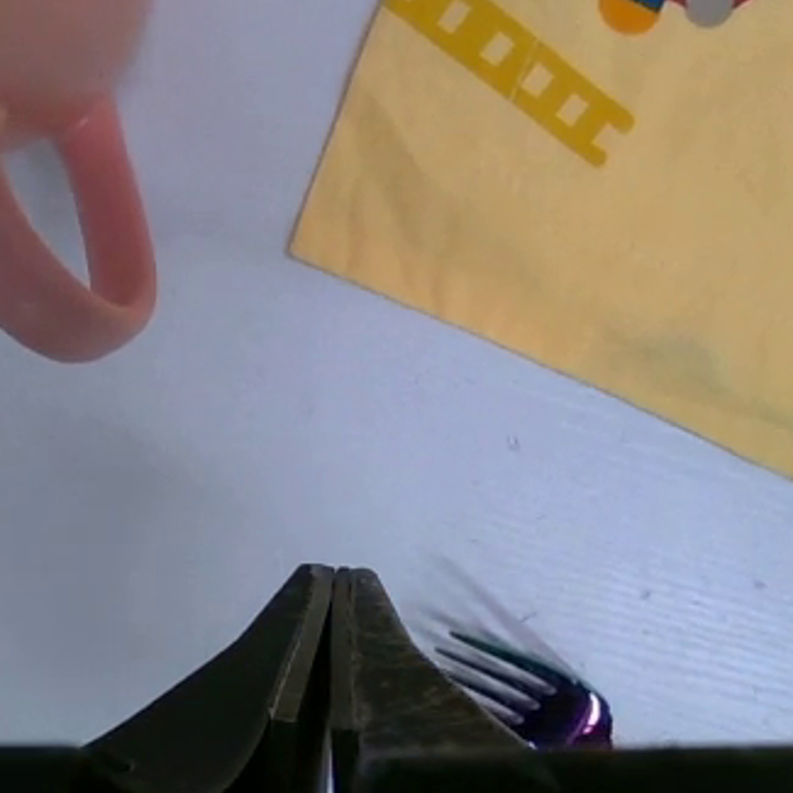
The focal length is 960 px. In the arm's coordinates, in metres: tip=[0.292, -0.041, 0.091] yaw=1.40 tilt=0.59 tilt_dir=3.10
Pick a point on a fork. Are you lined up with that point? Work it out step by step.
Fork: at (533, 696)
Where the gripper would land: (372, 449)
Offset right in the picture ≈ 0.040 m
Offset up in the picture ≈ -0.065 m
Picture right, in the arm's axes = (cos(yaw), sin(yaw)) = (cos(1.40), sin(1.40)) = (0.170, 0.985)
Picture up, in the arm's axes = (-sin(yaw), cos(yaw)) = (-0.985, 0.170)
Move = offset right · picture right + offset up · picture up = 0.040 · (0.170, 0.985) + (-0.065) · (-0.985, 0.170) = (0.071, 0.028) m
New position = tip + move = (0.292, -0.041) + (0.071, 0.028) = (0.363, -0.013) m
Length of the move = √(0.071² + 0.028²) = 0.076 m
Lined up (within 0.02 m)? 0.076 ≥ 0.02, so no
